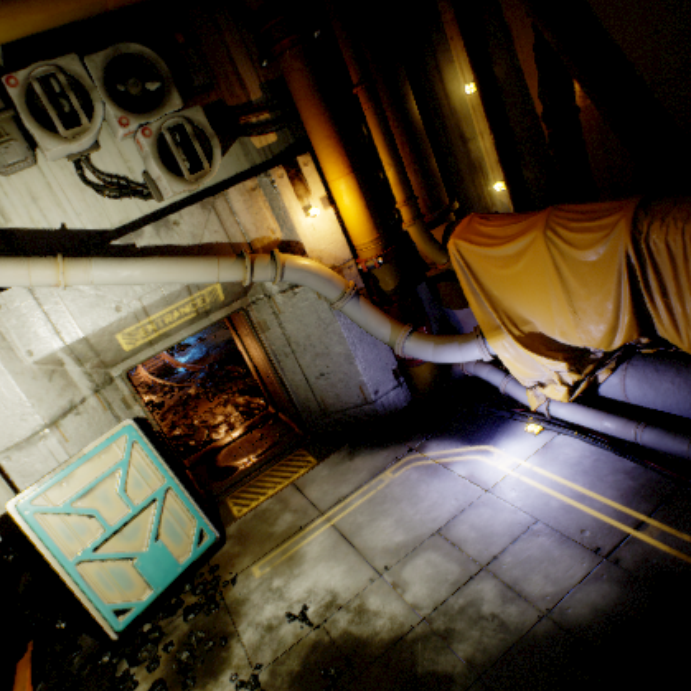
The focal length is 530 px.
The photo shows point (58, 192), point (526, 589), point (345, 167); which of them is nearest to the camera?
point (526, 589)

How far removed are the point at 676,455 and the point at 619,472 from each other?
544 millimetres

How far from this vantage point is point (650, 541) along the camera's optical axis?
4.57 metres

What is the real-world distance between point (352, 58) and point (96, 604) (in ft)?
23.0

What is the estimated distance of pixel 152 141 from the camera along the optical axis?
6050 mm

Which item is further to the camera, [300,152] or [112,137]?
[300,152]

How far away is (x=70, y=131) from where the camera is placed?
222 inches

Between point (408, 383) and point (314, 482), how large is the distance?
2430 mm

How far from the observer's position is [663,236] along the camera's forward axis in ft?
15.0

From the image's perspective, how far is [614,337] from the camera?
5.60 meters

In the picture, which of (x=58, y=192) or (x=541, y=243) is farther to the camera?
(x=58, y=192)

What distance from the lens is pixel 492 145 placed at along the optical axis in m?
7.36

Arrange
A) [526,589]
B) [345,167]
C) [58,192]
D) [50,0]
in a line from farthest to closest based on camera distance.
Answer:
[345,167]
[58,192]
[50,0]
[526,589]

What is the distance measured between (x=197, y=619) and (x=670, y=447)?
5313 millimetres

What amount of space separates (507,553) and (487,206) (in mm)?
5105

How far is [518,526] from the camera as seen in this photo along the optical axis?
529 centimetres

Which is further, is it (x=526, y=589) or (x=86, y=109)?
(x=86, y=109)

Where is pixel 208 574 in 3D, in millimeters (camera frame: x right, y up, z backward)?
(-1712, -2875, -6561)

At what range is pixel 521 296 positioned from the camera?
6290 mm

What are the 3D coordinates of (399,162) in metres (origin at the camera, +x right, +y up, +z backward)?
(0.70, 2.34, -6.78)

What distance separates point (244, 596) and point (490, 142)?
21.7 feet

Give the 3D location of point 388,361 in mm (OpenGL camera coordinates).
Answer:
(660, -260, -8128)

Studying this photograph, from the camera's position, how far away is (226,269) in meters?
6.58
